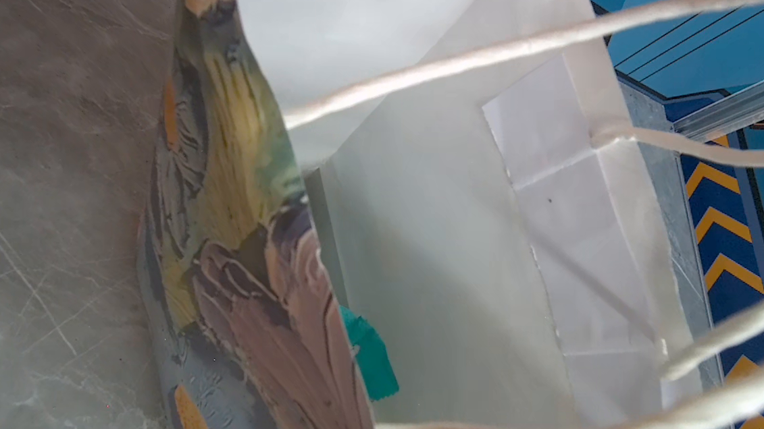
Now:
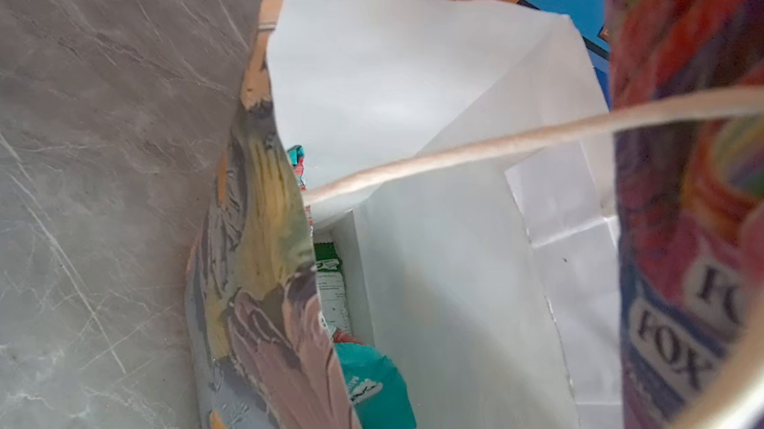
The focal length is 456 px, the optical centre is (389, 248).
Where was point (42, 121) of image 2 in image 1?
out of view
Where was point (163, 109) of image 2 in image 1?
[101, 62]
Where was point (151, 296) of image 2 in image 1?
[100, 270]
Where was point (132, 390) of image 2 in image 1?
[85, 372]
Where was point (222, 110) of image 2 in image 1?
[169, 62]
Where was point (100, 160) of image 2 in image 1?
[30, 121]
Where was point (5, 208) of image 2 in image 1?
out of view
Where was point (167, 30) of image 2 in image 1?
out of view
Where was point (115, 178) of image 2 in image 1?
[49, 140]
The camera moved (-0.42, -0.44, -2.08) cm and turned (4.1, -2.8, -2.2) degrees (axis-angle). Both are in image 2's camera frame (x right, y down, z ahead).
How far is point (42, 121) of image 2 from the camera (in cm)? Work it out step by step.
In image 1: out of view, so can't triangulate
Depth by eye ≈ 31.4 cm
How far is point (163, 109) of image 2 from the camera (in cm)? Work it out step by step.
In image 1: (101, 62)
Lens distortion: small, but non-square pixels can throw off triangulation
Depth by eye ≈ 35.8 cm
